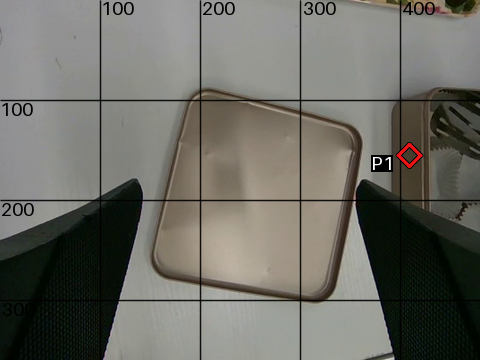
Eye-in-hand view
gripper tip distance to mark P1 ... 25.9cm
